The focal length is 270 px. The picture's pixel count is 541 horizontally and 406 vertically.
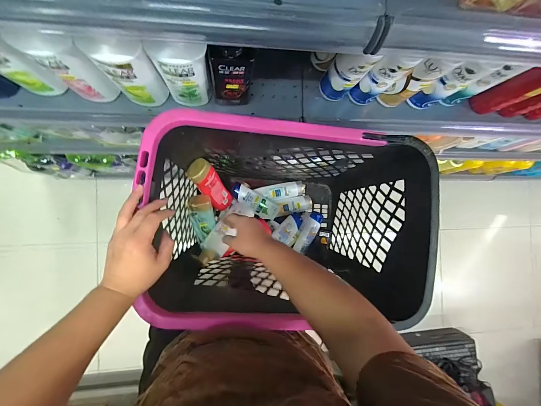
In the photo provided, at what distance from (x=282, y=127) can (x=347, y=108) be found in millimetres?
247

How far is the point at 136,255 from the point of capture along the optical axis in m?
0.406

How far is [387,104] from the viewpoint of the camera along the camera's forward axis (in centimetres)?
64.7

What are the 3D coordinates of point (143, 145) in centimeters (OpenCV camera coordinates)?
(-21.4, -9.6, 45.3)

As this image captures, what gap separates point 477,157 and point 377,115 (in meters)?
0.730

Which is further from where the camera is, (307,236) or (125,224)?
(307,236)

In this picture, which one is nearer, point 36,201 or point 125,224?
point 125,224

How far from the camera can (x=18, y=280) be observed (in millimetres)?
1291

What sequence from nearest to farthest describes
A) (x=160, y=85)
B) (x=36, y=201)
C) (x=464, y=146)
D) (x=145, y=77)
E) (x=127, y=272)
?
(x=127, y=272) < (x=145, y=77) < (x=160, y=85) < (x=464, y=146) < (x=36, y=201)

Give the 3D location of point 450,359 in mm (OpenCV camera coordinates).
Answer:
(897, 782, 1345)

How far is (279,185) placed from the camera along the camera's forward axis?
2.945 feet

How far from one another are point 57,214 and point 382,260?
1434 millimetres

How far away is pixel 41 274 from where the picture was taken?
1.331m

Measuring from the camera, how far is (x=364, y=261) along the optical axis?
73.3 cm

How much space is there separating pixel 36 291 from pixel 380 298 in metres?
1.588

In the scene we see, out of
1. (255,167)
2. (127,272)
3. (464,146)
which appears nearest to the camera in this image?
(127,272)

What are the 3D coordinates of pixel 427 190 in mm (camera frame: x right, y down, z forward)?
(315, -25, 541)

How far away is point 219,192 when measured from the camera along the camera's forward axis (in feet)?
2.621

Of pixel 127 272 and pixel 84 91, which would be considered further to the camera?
pixel 84 91

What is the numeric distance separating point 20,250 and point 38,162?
0.678 m

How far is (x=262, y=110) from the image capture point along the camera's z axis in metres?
0.605

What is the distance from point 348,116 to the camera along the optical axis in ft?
2.340

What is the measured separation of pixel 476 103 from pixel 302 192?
519 mm
